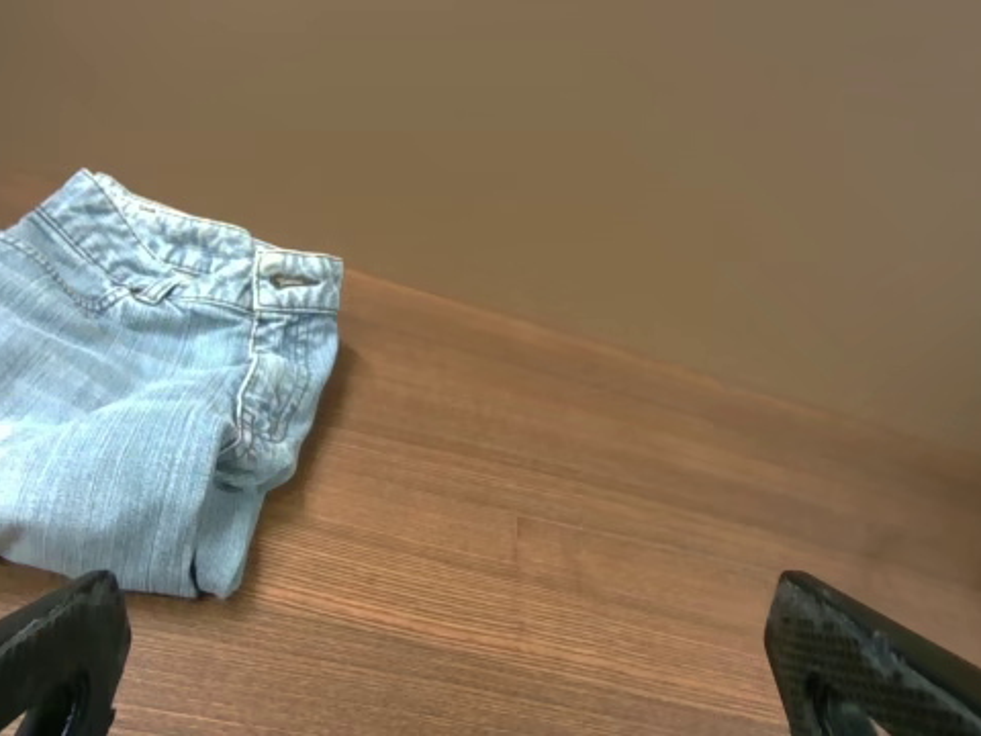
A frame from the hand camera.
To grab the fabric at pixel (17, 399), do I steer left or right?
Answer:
Left.
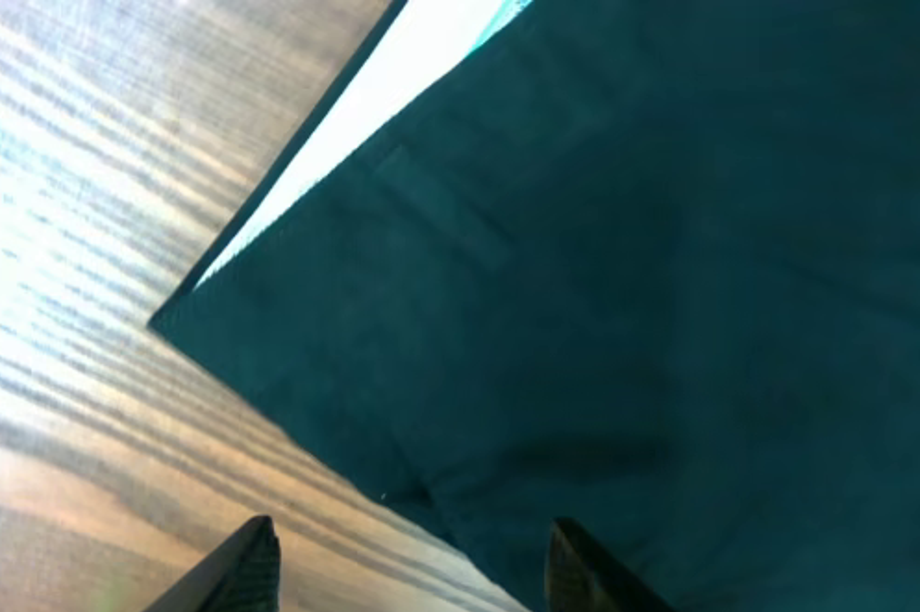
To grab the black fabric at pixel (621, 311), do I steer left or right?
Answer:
Right.
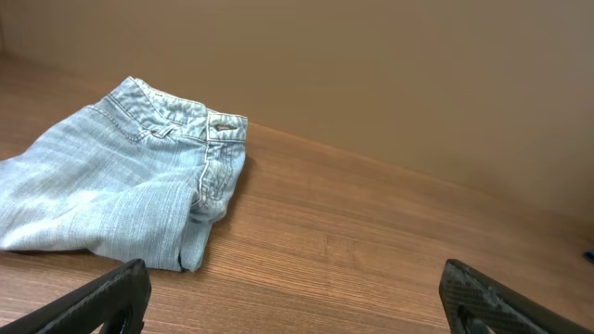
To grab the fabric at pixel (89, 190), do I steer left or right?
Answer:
Left.
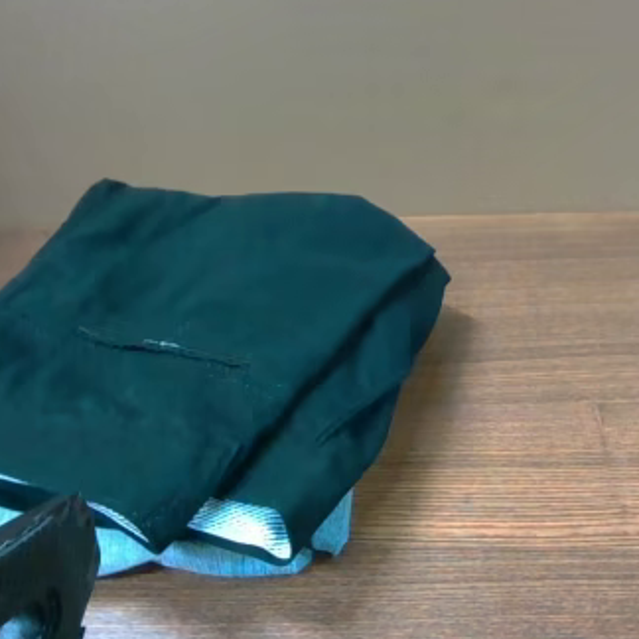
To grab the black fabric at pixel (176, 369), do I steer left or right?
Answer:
Left.
